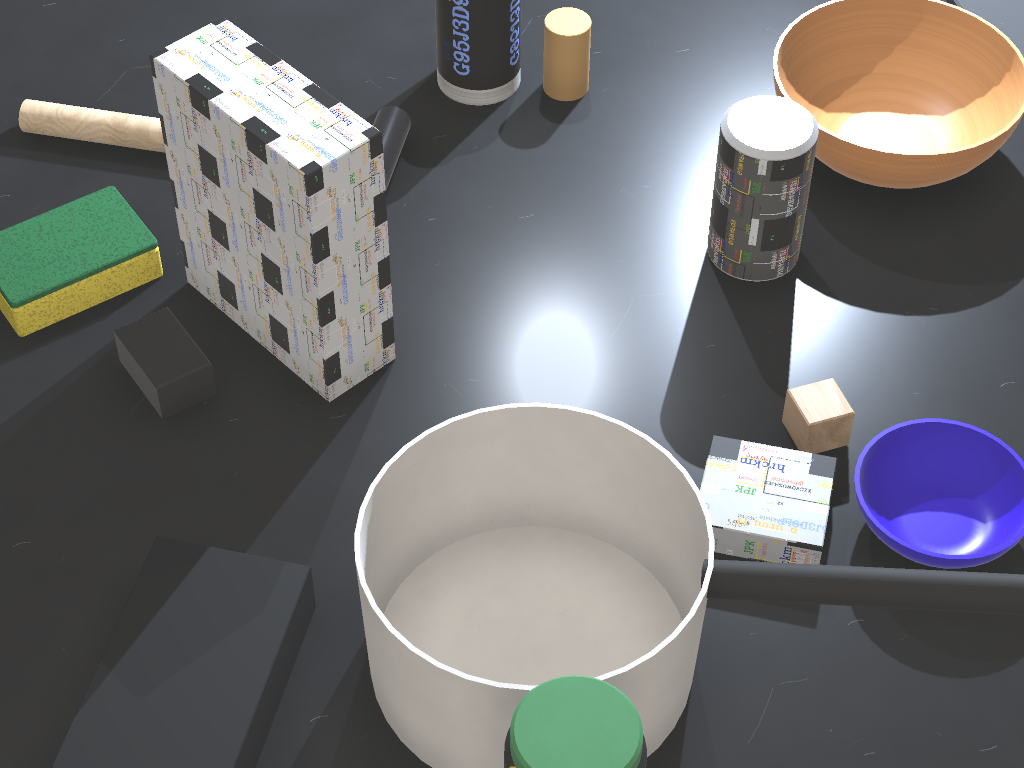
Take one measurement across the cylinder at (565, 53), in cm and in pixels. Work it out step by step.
Real size ≈ 3.4 cm
Edges: (544, 53), (589, 54)
Size in pixels = √((589 - 544)² + (54 - 53)²) = 45 px
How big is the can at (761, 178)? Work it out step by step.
Real size ≈ 13.2 cm
Edges: (746, 280), (774, 96)
Size in pixels = √((774 - 746)² + (280 - 96)²) = 186 px
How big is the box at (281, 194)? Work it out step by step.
Real size ≈ 23.4 cm
Edges: (256, 41), (315, 390)
Size in pixels = √((315 - 256)² + (390 - 41)²) = 354 px
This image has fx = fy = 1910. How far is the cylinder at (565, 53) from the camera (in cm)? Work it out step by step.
Distance = focal length · real size / size in pixels = 1910 · 3.4 / 45 = 144.3 cm
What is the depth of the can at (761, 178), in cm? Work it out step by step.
Distance = focal length · real size / size in pixels = 1910 · 13.2 / 186 = 135.5 cm
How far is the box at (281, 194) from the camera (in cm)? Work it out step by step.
Distance = focal length · real size / size in pixels = 1910 · 23.4 / 354 = 126.3 cm
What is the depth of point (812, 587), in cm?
103.1
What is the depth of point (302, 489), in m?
1.230
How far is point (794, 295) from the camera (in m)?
1.350
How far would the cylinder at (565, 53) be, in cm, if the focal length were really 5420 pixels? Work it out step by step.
Distance = focal length · real size / size in pixels = 5420 · 3.4 / 45 = 409.5 cm
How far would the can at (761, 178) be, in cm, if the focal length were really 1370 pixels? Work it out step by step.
Distance = focal length · real size / size in pixels = 1370 · 13.2 / 186 = 97.2 cm
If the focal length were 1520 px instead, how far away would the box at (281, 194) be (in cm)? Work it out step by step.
Distance = focal length · real size / size in pixels = 1520 · 23.4 / 354 = 100.5 cm
